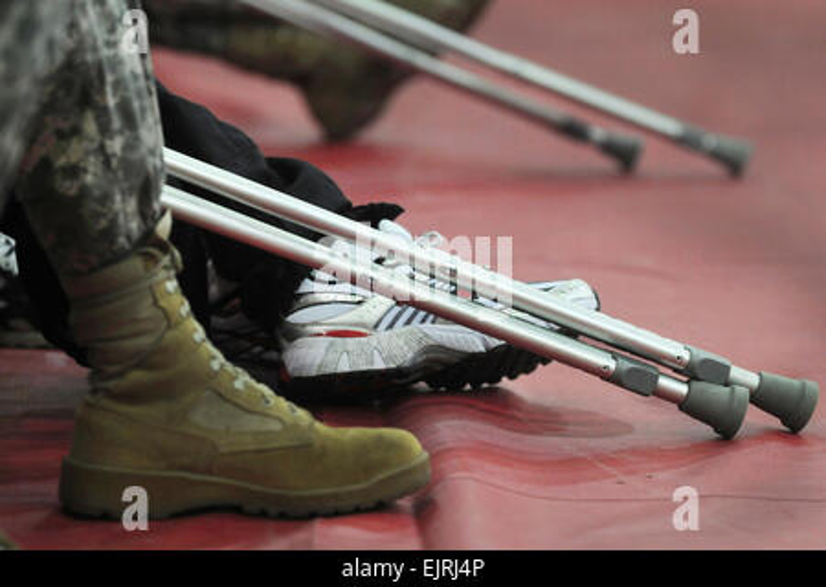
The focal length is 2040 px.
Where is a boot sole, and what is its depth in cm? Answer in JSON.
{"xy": [224, 494], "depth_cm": 163.5}
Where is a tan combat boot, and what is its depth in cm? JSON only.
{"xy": [204, 415], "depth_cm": 162.4}
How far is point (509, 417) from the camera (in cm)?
191.4
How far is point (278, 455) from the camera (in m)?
1.63
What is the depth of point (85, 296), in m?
1.58
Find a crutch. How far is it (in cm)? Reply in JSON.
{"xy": [621, 369], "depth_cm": 183.1}
